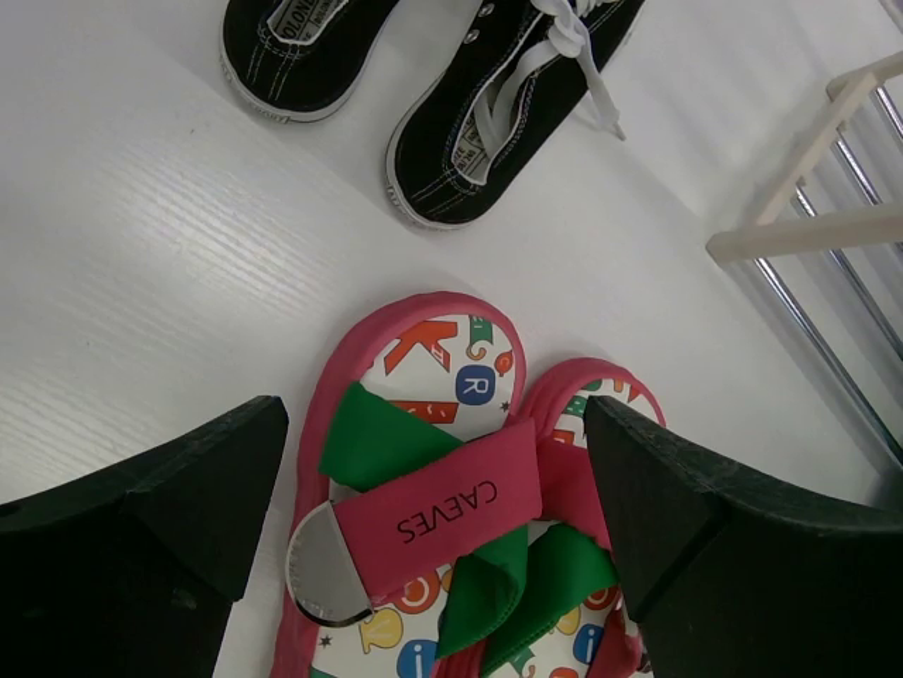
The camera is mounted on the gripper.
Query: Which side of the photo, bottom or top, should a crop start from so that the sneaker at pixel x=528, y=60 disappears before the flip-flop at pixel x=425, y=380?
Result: Top
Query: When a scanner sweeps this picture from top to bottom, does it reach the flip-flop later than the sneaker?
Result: Yes
